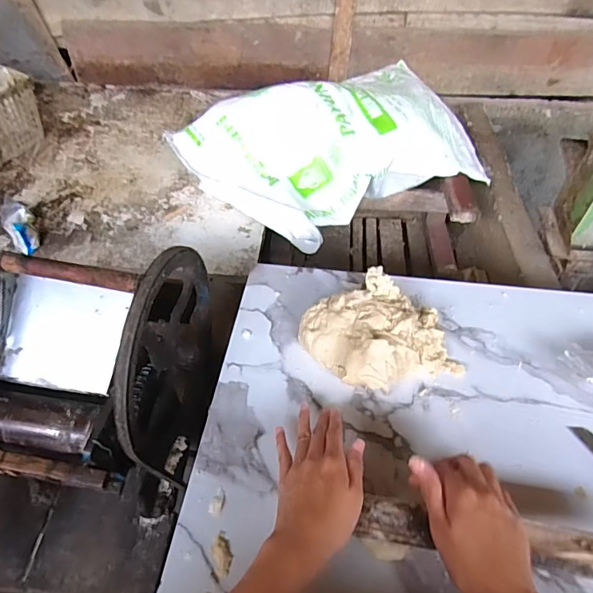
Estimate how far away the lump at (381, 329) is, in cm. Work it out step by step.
Opposite edges: (367, 269), (436, 375)
Actual span ≈ 15.0 cm
Span in the image = √((436 - 367)² + (375 - 269)²) = 126 px
Focal length ≈ 450 px
Depth = focal length × actual span / span in the image = 450 × 15.0 / 126 = 53.6 cm
